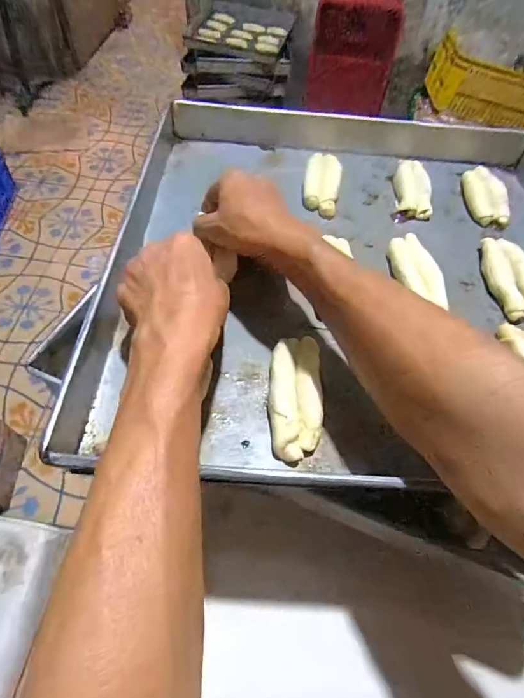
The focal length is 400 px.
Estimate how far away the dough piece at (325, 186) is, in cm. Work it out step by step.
Edges: (332, 154), (321, 217)
True size ≈ 7.5 cm
Size in pixels = sqrt((332 - 321)^2 + (217 - 154)^2) = 64 px
Depth = focal length * true size / size in pixels = 400 * 7.5 / 64 = 46.9 cm
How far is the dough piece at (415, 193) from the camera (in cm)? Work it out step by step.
Edges: (410, 159), (412, 218)
True size ≈ 7.1 cm
Size in pixels = sqrt((412 - 410)^2 + (218 - 159)^2) = 59 px
Depth = focal length * true size / size in pixels = 400 * 7.1 / 59 = 48.1 cm
